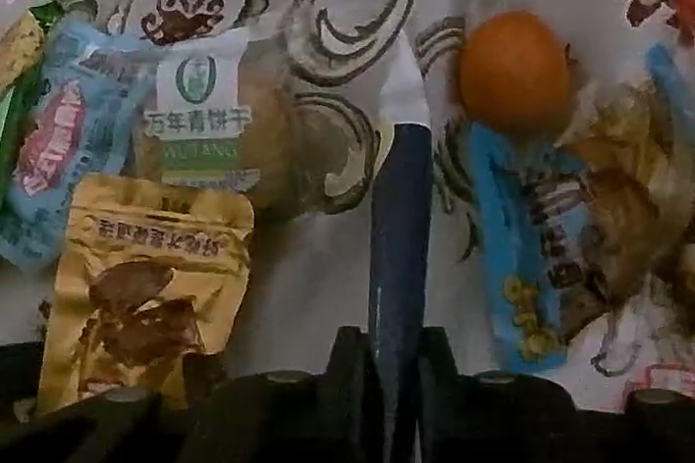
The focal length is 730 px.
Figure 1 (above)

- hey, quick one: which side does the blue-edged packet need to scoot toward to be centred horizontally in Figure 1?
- Left.
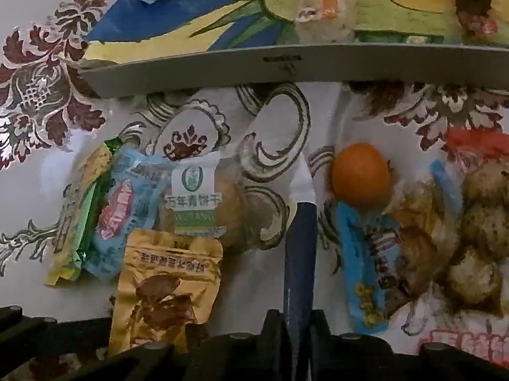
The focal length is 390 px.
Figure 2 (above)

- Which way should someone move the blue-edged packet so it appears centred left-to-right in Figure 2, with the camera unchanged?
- Left.
